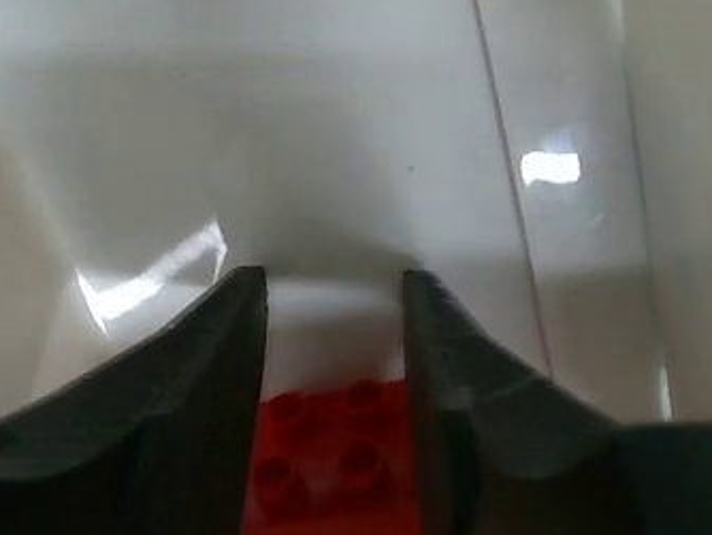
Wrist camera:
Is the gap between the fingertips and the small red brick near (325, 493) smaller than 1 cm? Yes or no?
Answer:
No
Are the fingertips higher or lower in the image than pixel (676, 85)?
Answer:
Lower
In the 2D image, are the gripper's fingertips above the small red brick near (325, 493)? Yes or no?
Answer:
Yes
